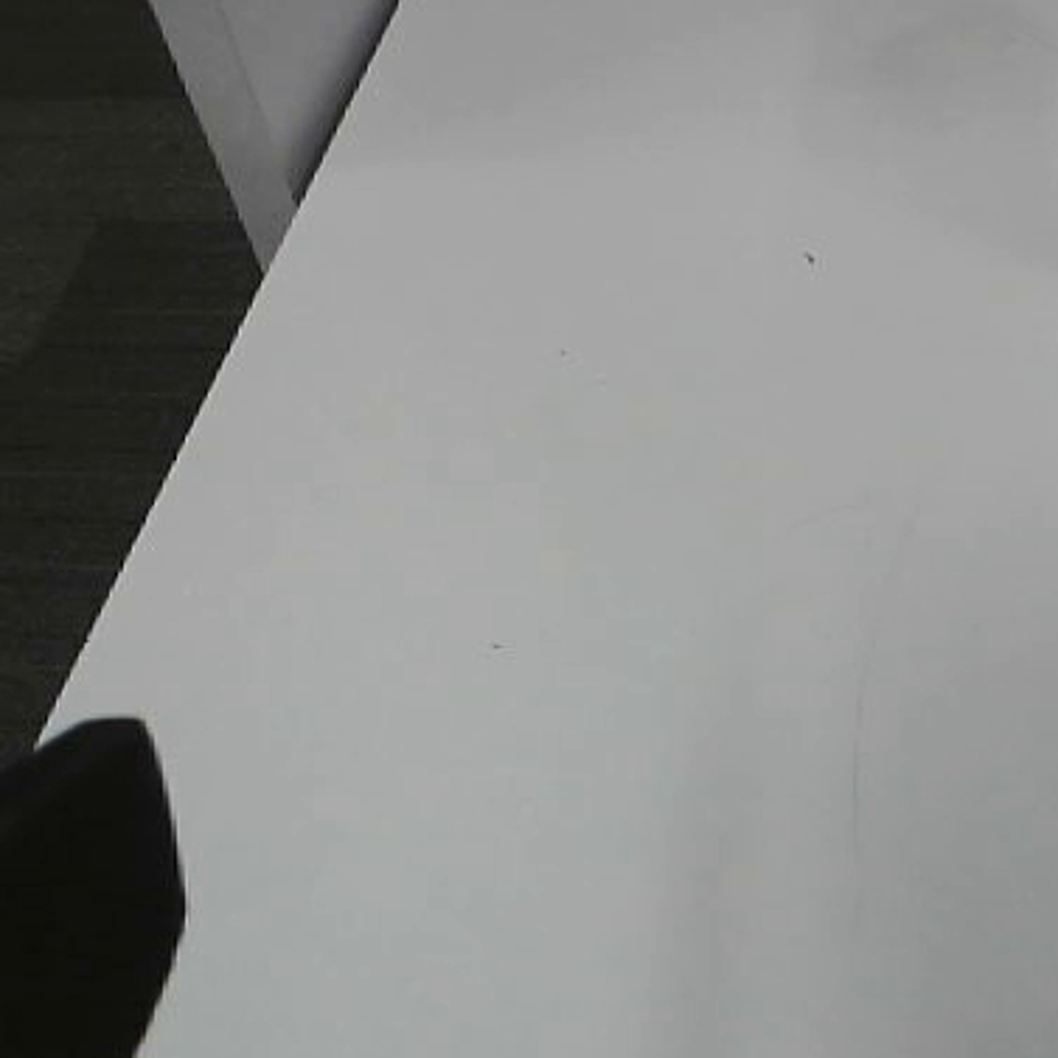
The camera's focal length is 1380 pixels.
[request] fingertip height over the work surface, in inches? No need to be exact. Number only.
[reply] 10
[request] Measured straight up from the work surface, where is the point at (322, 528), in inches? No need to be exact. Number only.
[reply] 0
